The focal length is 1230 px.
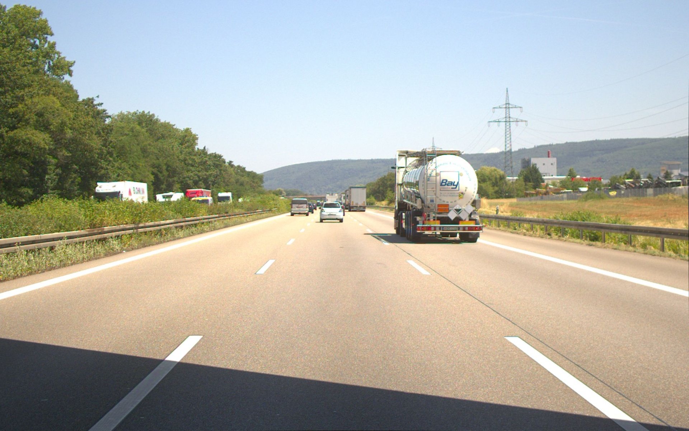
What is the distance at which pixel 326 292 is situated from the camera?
19.9 m

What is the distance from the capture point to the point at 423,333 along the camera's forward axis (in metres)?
14.1

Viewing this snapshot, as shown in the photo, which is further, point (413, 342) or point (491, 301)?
point (491, 301)

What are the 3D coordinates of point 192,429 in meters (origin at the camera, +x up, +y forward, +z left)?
(-1.44, 8.17, 0.99)

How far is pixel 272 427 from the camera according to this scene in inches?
324

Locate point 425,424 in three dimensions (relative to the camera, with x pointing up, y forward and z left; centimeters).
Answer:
(-144, 834, -56)

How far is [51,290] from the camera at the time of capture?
66.0ft

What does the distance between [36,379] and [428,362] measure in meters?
3.68

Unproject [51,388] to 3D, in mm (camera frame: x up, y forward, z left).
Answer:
(-1388, 9697, 2294)

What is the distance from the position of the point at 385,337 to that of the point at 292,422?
5.11 metres

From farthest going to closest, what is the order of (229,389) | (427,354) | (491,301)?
(491,301) → (427,354) → (229,389)

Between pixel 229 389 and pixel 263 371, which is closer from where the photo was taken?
pixel 229 389

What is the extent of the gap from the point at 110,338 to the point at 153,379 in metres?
3.36

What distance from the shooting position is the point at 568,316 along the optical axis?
1623cm

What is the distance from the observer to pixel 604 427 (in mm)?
8335

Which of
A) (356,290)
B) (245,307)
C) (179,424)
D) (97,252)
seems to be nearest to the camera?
(179,424)

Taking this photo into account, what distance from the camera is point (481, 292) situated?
66.0ft

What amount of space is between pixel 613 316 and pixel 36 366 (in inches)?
322

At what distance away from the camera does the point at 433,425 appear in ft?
27.4

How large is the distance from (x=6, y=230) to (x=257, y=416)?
19.4 metres

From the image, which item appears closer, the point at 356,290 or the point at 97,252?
the point at 356,290

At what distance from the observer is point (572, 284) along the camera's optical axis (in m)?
22.2

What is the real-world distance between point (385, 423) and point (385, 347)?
4280 mm
